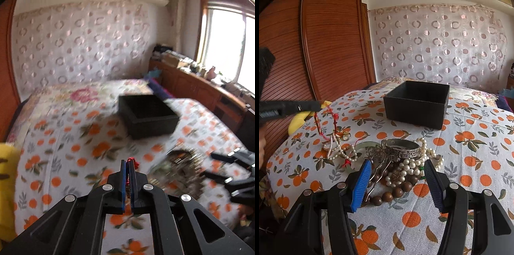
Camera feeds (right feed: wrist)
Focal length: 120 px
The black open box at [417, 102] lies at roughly 8 inches from the camera.
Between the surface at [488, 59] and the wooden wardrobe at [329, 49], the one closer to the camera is the wooden wardrobe at [329, 49].
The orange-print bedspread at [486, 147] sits 6 inches from the camera.
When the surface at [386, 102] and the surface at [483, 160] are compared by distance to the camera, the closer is the surface at [483, 160].
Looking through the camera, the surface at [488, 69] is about 49 inches away.
